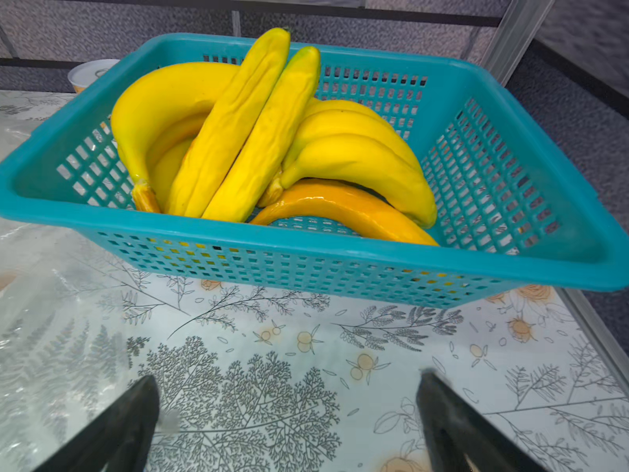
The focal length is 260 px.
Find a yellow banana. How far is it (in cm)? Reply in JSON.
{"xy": [266, 146], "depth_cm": 21.3}
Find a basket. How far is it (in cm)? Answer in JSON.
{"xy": [525, 227], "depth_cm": 19.2}
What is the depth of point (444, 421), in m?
0.07
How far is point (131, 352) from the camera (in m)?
0.19
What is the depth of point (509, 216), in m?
0.20
